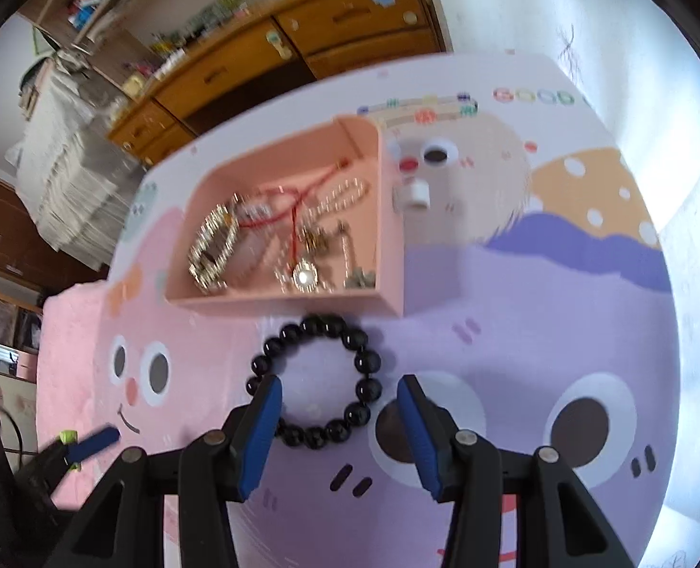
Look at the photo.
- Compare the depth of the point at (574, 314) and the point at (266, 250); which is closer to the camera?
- the point at (574, 314)
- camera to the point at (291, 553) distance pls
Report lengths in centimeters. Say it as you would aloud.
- thirteen centimetres
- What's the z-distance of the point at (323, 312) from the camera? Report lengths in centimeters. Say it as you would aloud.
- seventeen centimetres
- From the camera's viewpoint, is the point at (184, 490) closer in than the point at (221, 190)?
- yes
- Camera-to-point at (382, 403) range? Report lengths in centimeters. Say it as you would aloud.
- sixteen centimetres
